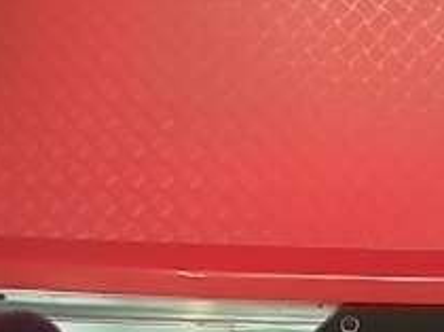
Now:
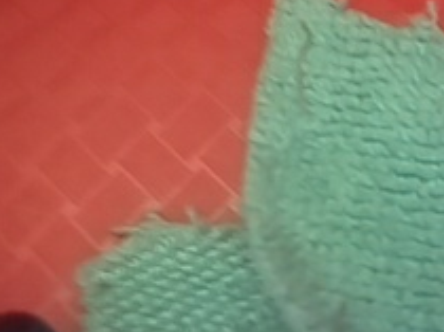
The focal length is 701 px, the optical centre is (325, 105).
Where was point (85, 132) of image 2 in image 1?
out of view
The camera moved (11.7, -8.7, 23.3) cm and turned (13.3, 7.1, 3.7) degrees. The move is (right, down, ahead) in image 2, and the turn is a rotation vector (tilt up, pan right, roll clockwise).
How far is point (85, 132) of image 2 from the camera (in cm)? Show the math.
Match in image 1: out of view, so can't triangulate
Depth by eye ≈ 10.2 cm
